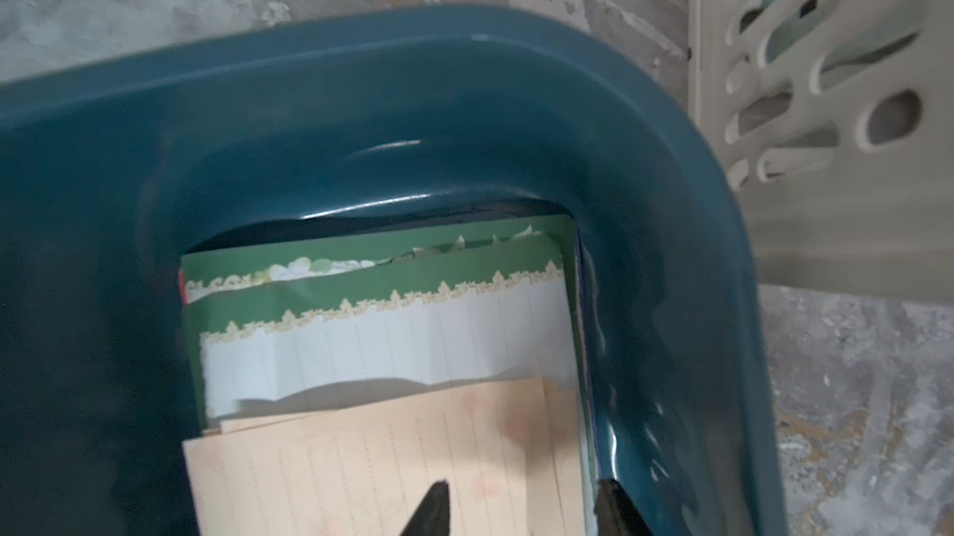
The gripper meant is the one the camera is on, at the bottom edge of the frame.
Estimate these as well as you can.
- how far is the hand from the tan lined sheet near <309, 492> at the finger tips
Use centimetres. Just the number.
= 6.2
